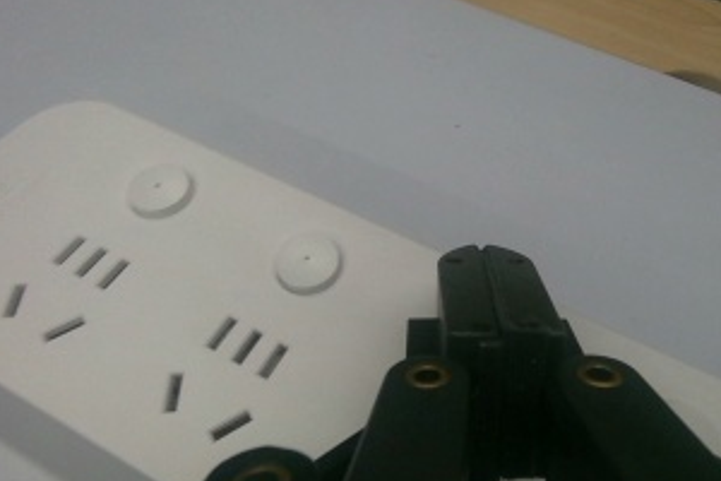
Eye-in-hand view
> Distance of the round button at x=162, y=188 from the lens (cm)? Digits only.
12.2
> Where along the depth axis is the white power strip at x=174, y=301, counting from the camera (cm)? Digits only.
10.8
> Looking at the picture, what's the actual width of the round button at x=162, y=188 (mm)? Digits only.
15
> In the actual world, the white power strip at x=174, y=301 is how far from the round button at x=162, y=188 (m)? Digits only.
0.030
